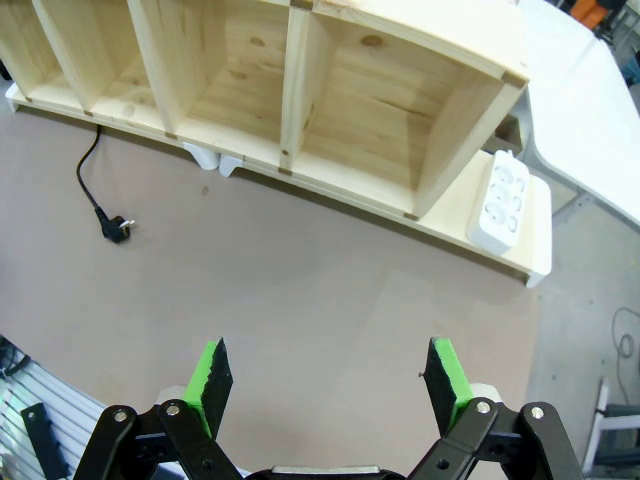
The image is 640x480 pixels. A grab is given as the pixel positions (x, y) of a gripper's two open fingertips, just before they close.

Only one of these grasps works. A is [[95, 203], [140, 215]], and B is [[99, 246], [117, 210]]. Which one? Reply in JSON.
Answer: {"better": "B", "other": "slips"}

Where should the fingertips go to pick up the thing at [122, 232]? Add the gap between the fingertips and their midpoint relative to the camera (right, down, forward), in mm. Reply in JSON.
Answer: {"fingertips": [[99, 241], [115, 213]], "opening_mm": 51, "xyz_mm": [-328, -32, 492]}

